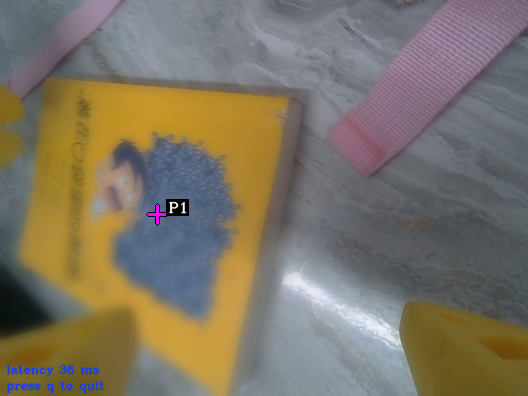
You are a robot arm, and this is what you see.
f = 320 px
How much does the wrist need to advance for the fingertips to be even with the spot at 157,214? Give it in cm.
Approx. 8.7 centimetres
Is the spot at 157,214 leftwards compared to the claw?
Yes
